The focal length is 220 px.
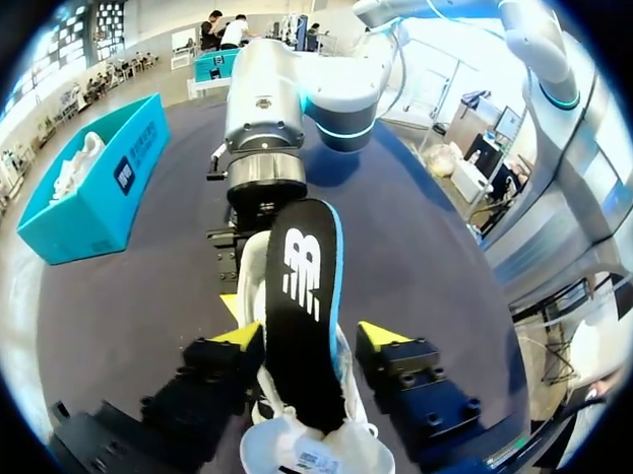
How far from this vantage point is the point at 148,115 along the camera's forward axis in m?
0.300

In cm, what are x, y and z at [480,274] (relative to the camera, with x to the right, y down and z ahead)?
(30.8, 6.8, 31.3)

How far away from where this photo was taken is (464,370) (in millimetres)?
212

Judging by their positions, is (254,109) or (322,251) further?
(254,109)

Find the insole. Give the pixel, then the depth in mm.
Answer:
(305, 288), 136 mm

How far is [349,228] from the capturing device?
0.327 m

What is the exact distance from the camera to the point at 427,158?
6.310 ft

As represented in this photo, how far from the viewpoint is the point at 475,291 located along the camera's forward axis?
0.291 metres

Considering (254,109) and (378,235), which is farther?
(378,235)

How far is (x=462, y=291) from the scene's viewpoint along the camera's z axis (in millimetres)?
289

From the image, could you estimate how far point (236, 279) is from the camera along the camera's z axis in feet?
0.661

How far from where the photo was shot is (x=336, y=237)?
13.2cm

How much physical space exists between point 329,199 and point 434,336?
270 millimetres

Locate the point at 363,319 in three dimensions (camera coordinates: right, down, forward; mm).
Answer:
(58, 102, 249)

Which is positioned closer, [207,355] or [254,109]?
[207,355]

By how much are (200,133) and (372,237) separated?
480mm

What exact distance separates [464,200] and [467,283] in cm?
191.3

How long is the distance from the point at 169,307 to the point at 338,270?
23.1cm
